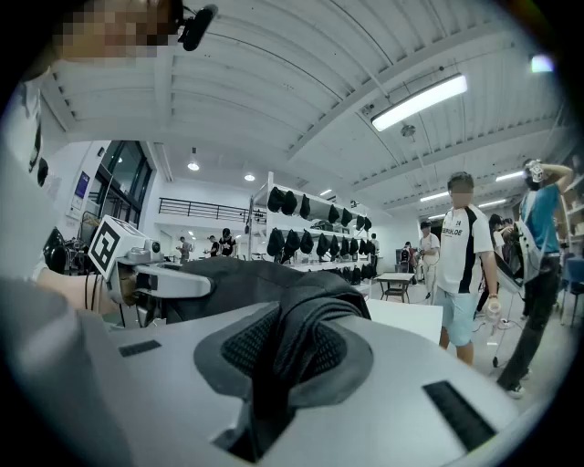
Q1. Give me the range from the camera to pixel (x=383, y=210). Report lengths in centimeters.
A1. 424.4 cm

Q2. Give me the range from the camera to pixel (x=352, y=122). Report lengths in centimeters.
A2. 150.0 cm

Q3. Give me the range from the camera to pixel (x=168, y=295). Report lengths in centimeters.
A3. 12.0 cm

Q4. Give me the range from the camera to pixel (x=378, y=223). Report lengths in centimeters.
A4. 497.4 cm

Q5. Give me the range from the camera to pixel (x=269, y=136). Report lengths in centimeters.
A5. 183.2 cm

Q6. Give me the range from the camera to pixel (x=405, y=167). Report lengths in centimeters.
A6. 213.2 cm

